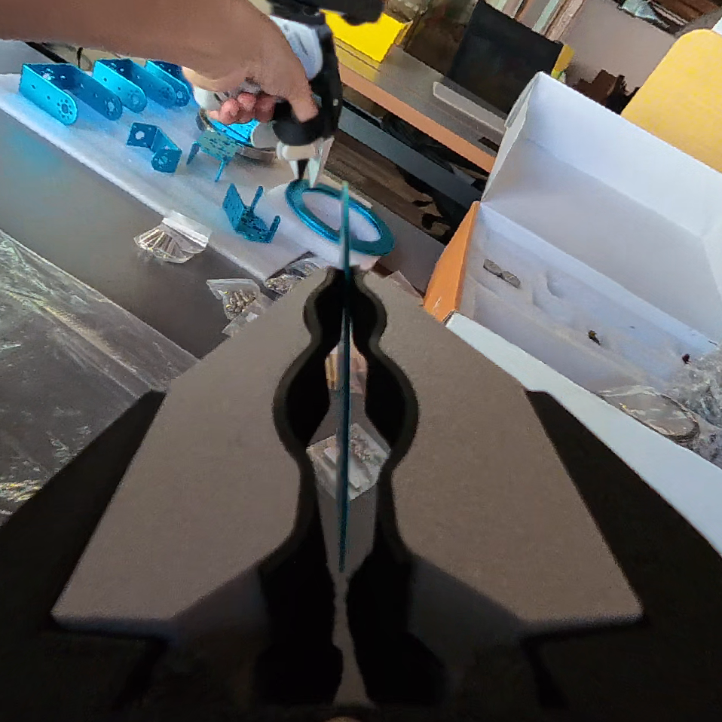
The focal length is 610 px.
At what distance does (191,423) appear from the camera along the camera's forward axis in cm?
9.0

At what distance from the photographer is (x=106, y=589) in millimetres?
68

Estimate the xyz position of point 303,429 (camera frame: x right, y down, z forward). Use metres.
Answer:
(-0.010, 0.012, 0.107)

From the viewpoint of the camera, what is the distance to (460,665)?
0.07 m

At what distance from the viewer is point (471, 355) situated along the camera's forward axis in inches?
4.13

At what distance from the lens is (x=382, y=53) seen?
1.50 meters

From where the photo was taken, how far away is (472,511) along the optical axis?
7.7 centimetres

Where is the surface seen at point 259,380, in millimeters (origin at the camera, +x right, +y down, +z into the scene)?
(-17, 3, 98)

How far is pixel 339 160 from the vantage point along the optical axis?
126.77 inches

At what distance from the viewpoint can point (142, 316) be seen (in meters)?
0.38

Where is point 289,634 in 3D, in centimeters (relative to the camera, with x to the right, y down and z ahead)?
(-3.2, 12.0, 27.2)

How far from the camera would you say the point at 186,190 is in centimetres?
53.0
